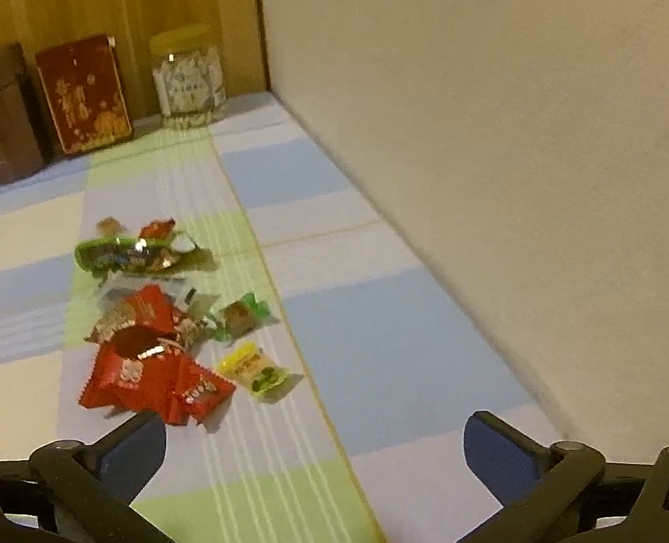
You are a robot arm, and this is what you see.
Which of these two is further from the camera: the surface at (14, 320), the surface at (495, 139)? Answer in a sentence.
=> In terms of distance to the camera, between the surface at (14, 320) and the surface at (495, 139) the larger belongs to the surface at (14, 320).
Which is nearer in depth, the surface at (116, 354) or the surface at (410, 527)? Answer in a sentence.
=> Between the surface at (116, 354) and the surface at (410, 527), the one closer to the camera is the surface at (410, 527).
The surface at (448, 478) is it farther from camera than the surface at (446, 83)? Answer yes or no.
=> no
How far does the surface at (236, 134) lie from the point of view of this shot in meters? Answer in a sentence.
=> The surface at (236, 134) appears at a camera distance of 0.663 m.
Please compute the straight-line distance between the surface at (495, 139) and the surface at (14, 320). Answer in meters. Answer in a sentence.
=> Between the surface at (495, 139) and the surface at (14, 320), the distance is 0.407 m.
